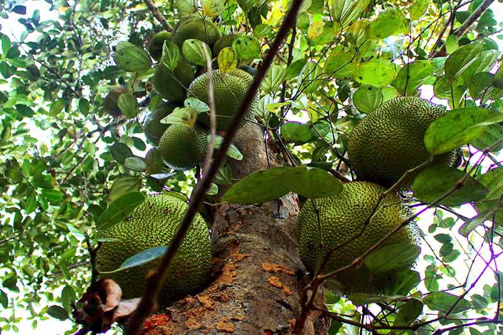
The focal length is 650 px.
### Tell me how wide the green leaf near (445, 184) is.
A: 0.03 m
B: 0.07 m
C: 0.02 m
B

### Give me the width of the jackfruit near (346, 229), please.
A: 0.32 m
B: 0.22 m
B

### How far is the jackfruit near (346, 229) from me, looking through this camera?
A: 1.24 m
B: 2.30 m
A

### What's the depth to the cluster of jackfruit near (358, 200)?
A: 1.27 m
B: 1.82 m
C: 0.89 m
A

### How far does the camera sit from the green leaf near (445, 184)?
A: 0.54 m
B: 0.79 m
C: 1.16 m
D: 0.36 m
C

